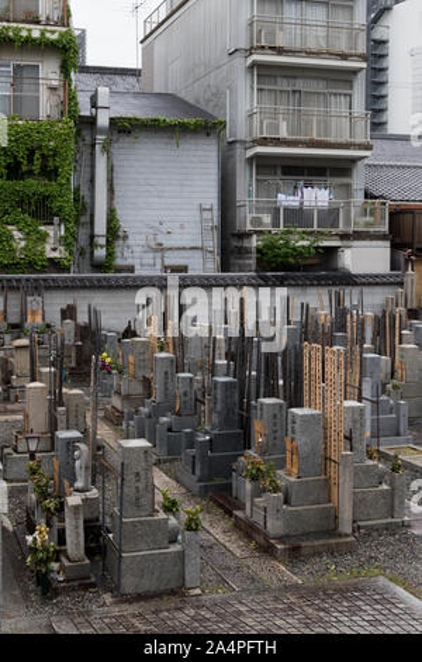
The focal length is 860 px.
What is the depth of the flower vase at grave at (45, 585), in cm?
986.7
